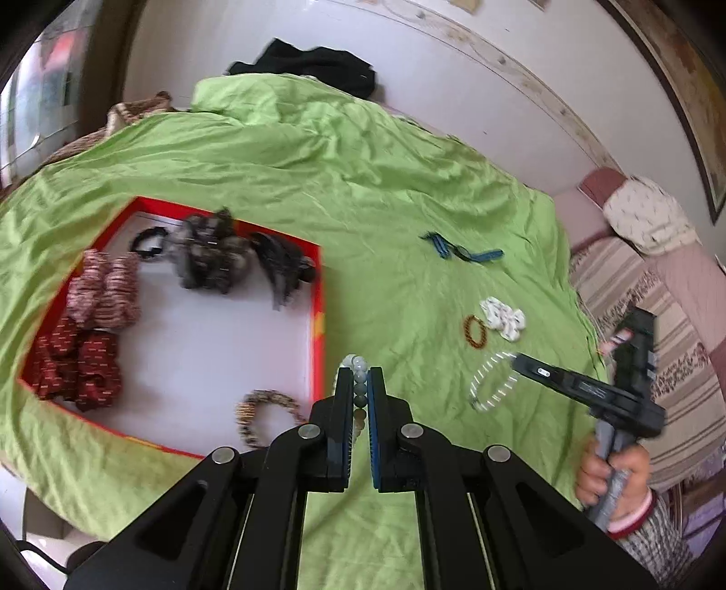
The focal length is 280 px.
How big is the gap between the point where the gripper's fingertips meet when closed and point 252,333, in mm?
153

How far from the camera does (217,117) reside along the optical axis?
1.536 feet

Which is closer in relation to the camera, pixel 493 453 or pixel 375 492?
pixel 493 453

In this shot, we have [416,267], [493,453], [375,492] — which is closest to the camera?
[493,453]

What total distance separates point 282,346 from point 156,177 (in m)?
0.343

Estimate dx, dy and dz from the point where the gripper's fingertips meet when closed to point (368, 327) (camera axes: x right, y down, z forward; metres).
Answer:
(0.009, -0.006, 0.194)

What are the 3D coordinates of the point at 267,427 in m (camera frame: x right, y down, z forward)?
(-0.073, 0.098, 0.195)

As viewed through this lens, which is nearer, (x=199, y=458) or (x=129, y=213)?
(x=199, y=458)

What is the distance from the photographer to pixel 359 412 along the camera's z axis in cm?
12.0

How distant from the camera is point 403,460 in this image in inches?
2.56

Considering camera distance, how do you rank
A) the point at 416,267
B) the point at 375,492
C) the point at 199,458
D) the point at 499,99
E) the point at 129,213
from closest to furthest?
the point at 199,458 < the point at 375,492 < the point at 129,213 < the point at 416,267 < the point at 499,99

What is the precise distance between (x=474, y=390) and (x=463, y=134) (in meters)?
0.839

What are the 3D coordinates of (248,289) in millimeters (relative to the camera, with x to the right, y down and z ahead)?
(-118, -14, 276)

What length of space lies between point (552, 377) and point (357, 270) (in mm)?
279

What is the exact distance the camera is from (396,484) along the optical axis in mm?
61

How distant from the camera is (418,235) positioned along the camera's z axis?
53.2cm

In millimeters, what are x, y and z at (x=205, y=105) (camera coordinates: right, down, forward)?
(-377, -479, 471)

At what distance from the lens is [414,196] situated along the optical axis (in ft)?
1.927

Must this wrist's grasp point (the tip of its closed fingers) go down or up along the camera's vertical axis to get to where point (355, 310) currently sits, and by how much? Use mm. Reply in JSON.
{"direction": "up", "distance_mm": 26}

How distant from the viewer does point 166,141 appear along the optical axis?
37.2 cm

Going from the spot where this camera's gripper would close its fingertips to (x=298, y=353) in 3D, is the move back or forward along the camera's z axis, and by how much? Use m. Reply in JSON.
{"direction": "forward", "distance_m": 0.125}

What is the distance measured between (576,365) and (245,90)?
0.982 metres

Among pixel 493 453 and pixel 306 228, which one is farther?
pixel 306 228

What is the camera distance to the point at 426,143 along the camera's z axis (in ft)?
1.856

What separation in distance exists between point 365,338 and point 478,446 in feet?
0.598

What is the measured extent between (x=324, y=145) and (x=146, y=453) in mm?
608

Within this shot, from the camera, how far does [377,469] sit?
0.210 feet
